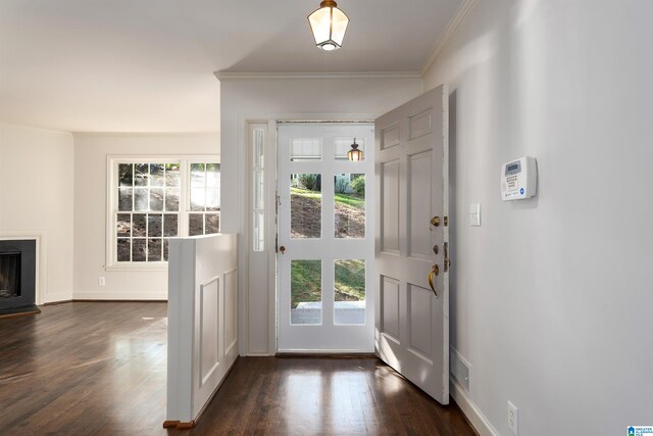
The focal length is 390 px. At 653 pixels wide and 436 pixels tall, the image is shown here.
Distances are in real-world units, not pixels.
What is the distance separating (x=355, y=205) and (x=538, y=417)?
237 centimetres

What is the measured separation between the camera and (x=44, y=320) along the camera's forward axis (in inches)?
193

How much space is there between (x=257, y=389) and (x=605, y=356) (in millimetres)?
2264

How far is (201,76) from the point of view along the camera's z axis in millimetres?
3701

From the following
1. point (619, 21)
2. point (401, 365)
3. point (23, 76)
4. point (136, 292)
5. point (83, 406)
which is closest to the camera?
point (619, 21)

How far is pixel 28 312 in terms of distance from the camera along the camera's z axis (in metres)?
5.19

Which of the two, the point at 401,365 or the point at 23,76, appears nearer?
the point at 401,365

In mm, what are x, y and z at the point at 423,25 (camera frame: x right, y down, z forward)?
(677, -1340, 2723)

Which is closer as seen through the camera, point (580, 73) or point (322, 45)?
point (580, 73)

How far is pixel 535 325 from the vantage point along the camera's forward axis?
1.63m

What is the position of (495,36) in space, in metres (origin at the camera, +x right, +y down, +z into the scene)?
(0.88, -0.94, 2.03)

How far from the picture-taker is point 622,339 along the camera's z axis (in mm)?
1127

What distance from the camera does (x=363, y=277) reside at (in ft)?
12.1

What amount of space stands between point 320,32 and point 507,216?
1318mm

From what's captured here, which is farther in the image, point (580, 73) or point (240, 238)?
point (240, 238)

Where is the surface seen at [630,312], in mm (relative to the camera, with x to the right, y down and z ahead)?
(853, 267, 1102)

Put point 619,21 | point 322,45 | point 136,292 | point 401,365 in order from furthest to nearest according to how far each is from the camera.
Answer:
point 136,292
point 401,365
point 322,45
point 619,21

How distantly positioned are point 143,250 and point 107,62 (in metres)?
3.46

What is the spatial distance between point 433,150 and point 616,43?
5.05 feet

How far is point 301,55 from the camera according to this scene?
10.6 feet

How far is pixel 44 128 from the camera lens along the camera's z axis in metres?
5.66

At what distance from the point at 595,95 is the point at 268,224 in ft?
9.01

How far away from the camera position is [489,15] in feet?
6.95
